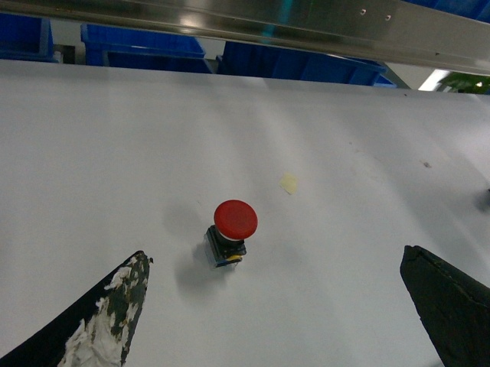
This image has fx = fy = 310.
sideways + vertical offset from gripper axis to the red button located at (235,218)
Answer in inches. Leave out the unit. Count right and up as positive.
[-0.9, -3.3]
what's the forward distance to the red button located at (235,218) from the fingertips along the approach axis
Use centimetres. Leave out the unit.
14.0
